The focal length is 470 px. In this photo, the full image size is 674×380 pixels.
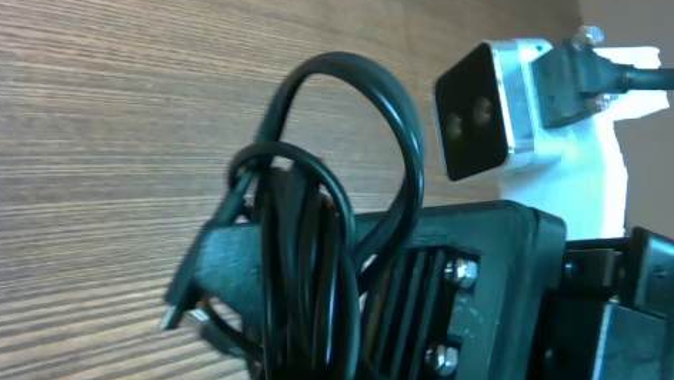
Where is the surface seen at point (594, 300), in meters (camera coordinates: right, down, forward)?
(0.059, 0.025, 0.104)

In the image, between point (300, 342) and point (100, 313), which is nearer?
point (300, 342)

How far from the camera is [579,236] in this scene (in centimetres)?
14.0

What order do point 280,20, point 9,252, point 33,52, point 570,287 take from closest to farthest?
point 570,287 < point 9,252 < point 33,52 < point 280,20

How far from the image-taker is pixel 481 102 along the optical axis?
0.503 feet

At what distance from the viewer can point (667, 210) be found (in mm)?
707

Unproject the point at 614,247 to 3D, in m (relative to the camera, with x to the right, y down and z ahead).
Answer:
(0.066, 0.014, 0.108)

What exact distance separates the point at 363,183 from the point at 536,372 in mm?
279

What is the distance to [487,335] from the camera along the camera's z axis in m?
0.110

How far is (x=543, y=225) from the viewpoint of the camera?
0.382 feet

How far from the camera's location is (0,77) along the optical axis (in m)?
0.234

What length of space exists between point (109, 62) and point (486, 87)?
0.724ft

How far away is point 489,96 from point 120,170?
8.08 inches

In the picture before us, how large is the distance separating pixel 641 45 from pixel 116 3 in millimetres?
760

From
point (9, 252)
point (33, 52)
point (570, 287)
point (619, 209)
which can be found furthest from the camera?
point (33, 52)

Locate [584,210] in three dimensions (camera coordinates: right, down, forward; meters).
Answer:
(0.075, 0.006, 0.140)

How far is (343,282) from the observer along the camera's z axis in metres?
0.088

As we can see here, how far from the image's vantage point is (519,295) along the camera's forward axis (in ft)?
0.370

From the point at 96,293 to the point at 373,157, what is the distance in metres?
0.236

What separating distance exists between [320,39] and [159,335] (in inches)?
10.12

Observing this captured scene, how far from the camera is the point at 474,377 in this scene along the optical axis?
0.108 metres

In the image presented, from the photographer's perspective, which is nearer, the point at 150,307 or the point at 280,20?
the point at 150,307

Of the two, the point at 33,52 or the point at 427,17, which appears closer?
the point at 33,52
